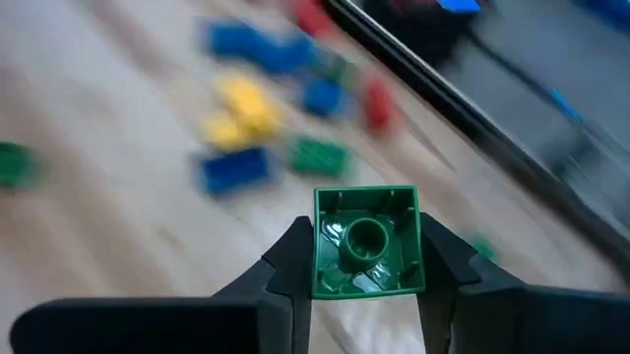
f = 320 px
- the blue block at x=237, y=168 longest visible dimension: 0.058 m
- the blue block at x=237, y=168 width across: 0.030 m
